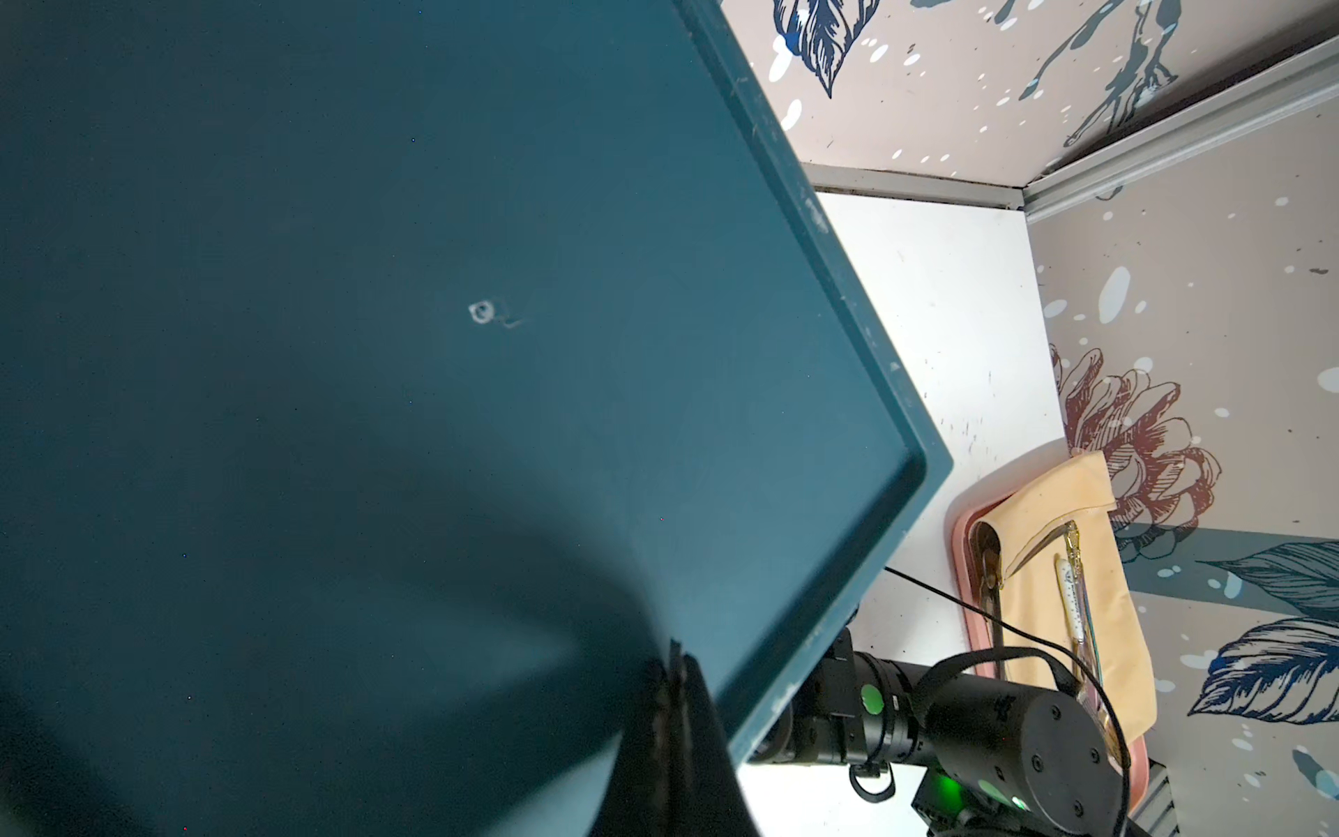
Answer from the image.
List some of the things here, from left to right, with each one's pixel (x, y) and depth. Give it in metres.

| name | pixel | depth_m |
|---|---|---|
| pink plastic tray | [978, 631] | 0.473 |
| beige fabric pouch | [1015, 545] | 0.494 |

